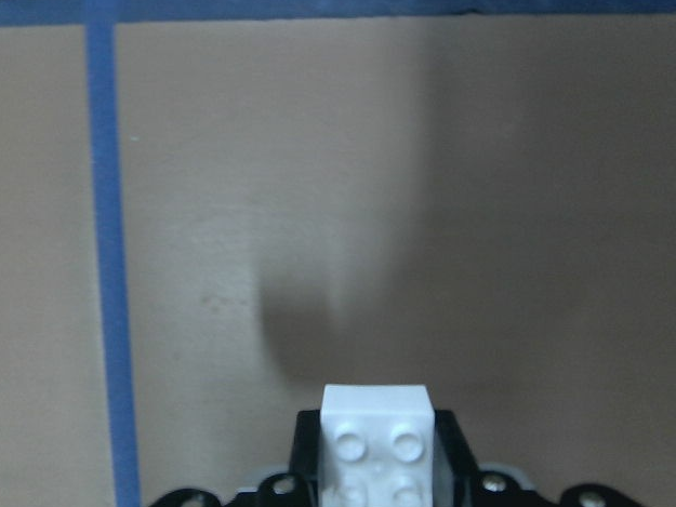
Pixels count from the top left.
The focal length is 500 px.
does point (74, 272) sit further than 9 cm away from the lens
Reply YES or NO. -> YES
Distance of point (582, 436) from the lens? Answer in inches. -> That's 7 in.
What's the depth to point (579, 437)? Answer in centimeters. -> 19 cm from the camera.
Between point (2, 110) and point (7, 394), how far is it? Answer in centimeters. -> Roughly 11 cm in a straight line.
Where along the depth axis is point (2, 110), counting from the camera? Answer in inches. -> Maybe 7 in.
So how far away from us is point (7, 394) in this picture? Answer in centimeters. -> 20 cm.
